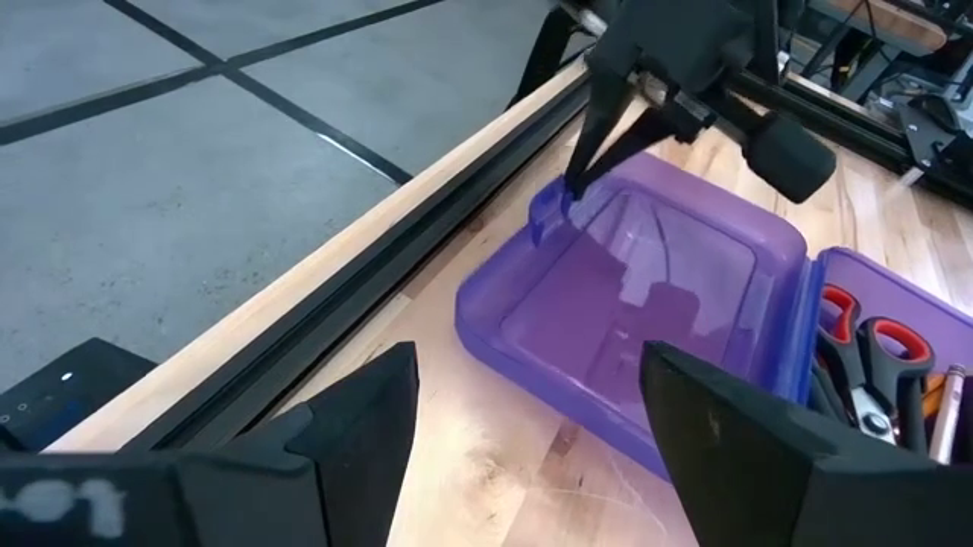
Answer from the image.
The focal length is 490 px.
**Figure out whether the dark metal rail lies left or right of the hand.**
Left.

**The empty lid: nearer than 300mm to the end effector's fingertips?**
Yep.

**From the tips of the fingers, how far forward along the approach axis is the dark metal rail? No need to be exact.**
121mm.

